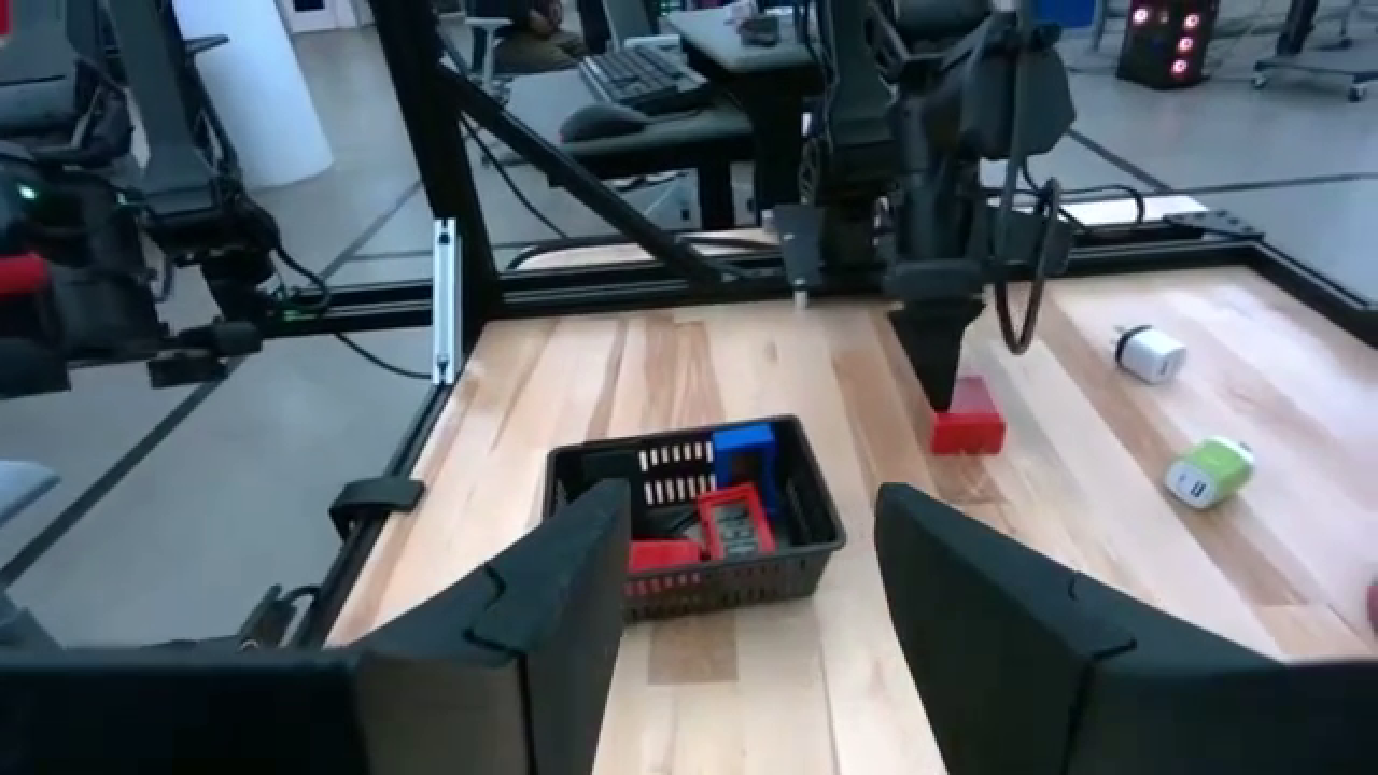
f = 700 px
Would you say the small red block at column 969, row 427 is wider than 2 cm?
1: No 2: Yes
-> 2
Distance of the keyboard from the lens?
1: 240.5 cm 2: 113.1 cm
-> 2
